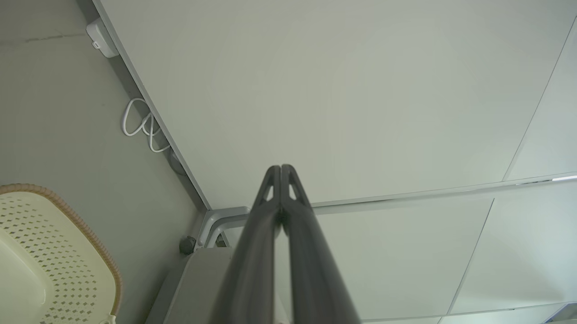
Q: The spot at pixel <385, 165> and the spot at pixel <487, 25>: which is further from the camera? Answer in a sentence.
A: The spot at pixel <385, 165> is deeper.
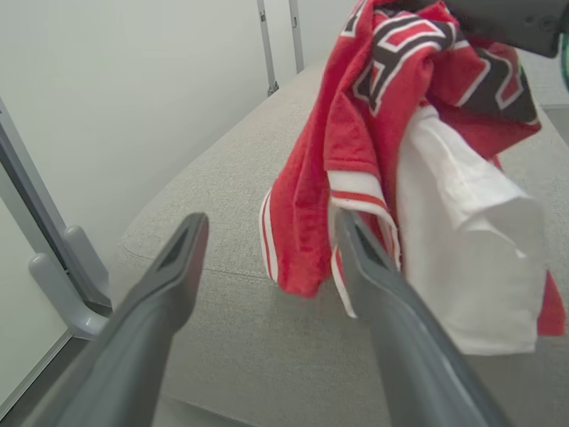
Q: The spot at pixel <258, 399> and the spot at pixel <182, 304>: which is further from the camera? Answer in a sentence.
A: The spot at pixel <258, 399> is deeper.
